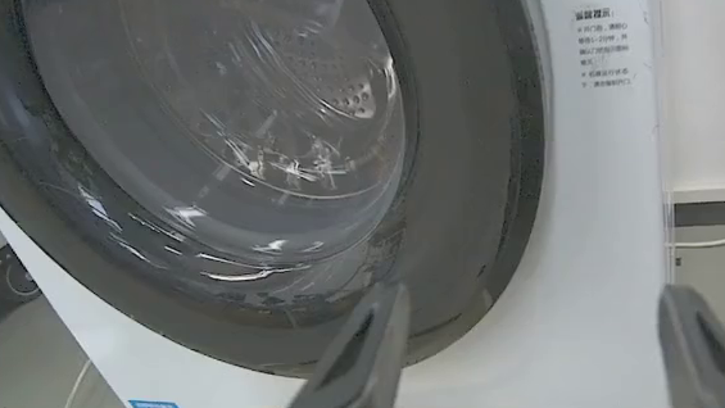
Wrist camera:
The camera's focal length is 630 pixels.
I want to know how far the spot at (692, 273) is from the camera. Use inches.
Answer:
33.4 inches, roughly.
What's the depth of the spot at (75, 349) in this frame, in inches?
Answer:
The camera is 48.0 inches from the spot at (75, 349).
What's the distance between the spot at (598, 53) and the spot at (216, 394), in inches?
Answer:
roughly 21.1 inches
